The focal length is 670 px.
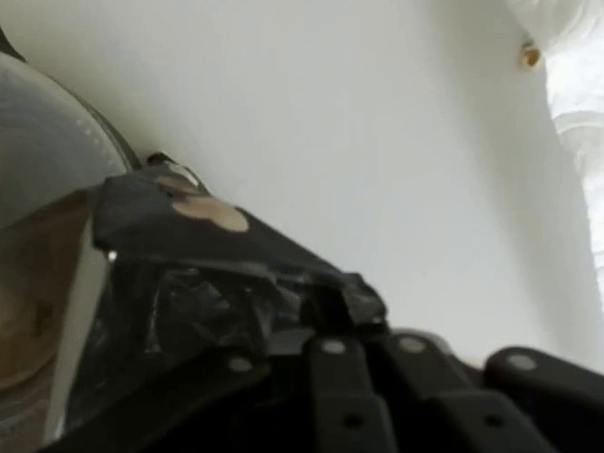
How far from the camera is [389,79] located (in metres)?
0.29

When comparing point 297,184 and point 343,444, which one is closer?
point 343,444

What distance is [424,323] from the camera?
29.3cm

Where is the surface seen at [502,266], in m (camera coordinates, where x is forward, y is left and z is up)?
(0.291, -0.082, -0.017)

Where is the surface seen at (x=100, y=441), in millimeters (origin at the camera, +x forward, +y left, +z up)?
(95, 30, -32)

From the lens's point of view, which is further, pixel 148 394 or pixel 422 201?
pixel 422 201

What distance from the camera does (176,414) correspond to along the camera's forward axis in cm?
10.3

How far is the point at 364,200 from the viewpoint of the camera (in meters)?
0.29

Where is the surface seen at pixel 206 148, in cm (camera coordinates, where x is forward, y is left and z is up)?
(28.8, 4.2, 3.4)

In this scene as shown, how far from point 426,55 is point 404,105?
0.071 ft

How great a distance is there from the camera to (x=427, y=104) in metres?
0.29

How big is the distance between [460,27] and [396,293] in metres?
0.11

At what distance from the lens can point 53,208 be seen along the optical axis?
17.1 cm

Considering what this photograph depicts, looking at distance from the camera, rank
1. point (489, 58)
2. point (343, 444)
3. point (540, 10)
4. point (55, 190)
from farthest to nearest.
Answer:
point (489, 58) > point (540, 10) > point (55, 190) > point (343, 444)

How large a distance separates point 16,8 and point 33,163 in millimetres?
147

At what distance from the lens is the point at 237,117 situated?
0.29m

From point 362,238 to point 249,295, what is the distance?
0.15 meters

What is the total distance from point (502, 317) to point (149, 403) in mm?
216

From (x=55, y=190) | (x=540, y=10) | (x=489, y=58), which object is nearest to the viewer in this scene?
(x=55, y=190)

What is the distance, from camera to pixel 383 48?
285 millimetres

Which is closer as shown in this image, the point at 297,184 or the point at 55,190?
the point at 55,190

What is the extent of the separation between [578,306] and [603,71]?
94mm

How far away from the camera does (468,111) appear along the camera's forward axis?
28.7cm
